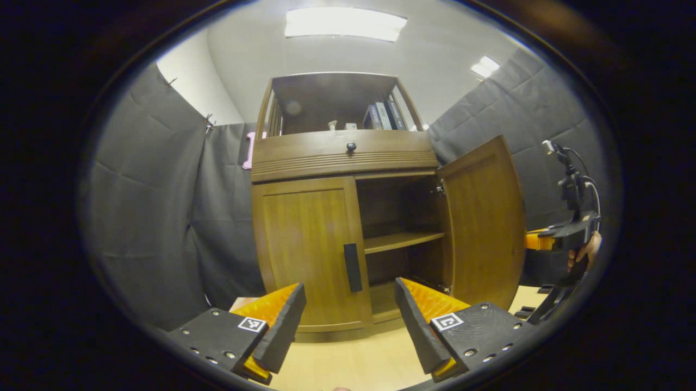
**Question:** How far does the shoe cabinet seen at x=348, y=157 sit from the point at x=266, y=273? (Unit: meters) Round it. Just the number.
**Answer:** 0.38

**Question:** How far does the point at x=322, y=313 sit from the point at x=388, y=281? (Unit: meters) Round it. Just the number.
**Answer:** 0.44

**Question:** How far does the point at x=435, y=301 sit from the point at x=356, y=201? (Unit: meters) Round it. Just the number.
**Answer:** 0.33

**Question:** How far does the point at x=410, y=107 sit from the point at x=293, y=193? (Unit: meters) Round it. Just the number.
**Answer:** 0.52

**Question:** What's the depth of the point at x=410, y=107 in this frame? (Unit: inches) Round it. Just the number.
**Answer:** 20

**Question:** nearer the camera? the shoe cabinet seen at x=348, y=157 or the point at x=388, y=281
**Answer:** shoe cabinet seen at x=348, y=157

